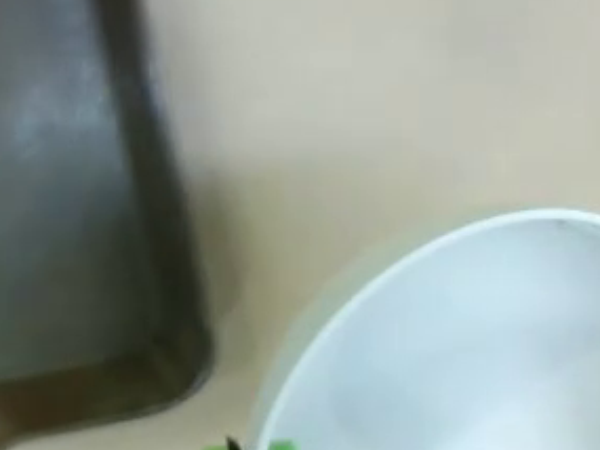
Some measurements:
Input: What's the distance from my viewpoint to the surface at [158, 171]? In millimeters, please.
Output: 279 mm from the camera.
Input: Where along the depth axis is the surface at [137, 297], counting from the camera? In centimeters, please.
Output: The camera is 30.2 cm from the surface at [137, 297].
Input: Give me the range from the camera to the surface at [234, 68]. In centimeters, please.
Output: Its depth is about 30.1 cm.
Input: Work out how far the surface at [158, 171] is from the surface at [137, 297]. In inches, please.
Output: roughly 2.2 in
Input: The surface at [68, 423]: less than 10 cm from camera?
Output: no
